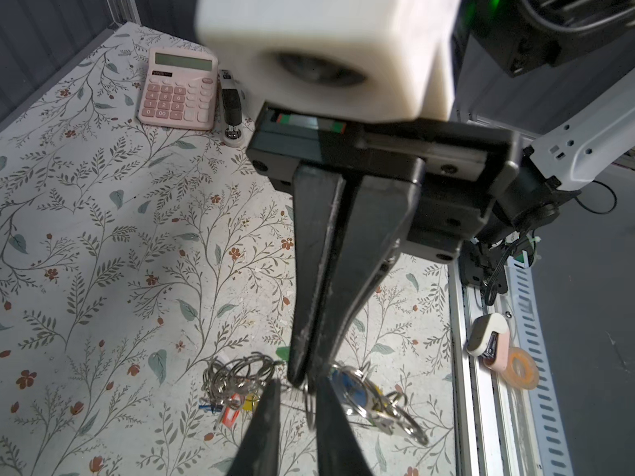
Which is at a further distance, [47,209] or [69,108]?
[69,108]

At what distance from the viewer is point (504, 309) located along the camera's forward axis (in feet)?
1.420

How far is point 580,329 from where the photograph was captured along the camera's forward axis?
1.468 feet

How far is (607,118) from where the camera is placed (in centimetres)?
30.9

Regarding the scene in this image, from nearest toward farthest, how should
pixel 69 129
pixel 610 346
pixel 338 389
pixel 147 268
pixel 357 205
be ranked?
1. pixel 357 205
2. pixel 338 389
3. pixel 147 268
4. pixel 69 129
5. pixel 610 346

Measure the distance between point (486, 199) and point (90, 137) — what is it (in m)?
0.529

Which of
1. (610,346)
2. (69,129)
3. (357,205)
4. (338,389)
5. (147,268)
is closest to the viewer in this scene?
(357,205)

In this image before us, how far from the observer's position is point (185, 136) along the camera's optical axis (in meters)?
0.448

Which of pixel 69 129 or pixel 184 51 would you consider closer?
pixel 69 129

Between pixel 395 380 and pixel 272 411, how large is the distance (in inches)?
12.46

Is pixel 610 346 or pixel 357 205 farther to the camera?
pixel 610 346

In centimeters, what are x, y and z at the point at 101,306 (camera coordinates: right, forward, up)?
(-25.5, 30.7, -7.5)

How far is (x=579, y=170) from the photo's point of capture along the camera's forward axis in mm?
334

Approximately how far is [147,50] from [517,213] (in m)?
0.695

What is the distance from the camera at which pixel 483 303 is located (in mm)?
430

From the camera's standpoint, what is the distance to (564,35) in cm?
13.8

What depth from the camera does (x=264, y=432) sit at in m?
0.069

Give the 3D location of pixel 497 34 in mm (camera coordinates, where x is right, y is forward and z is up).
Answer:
(92, 148, 97)

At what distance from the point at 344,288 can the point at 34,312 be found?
383 millimetres

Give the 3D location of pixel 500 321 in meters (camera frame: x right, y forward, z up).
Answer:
(0.245, 0.392, -0.105)

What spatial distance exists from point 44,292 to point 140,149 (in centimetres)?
22.6

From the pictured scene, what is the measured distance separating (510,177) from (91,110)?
579 mm

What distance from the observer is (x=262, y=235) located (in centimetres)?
39.7
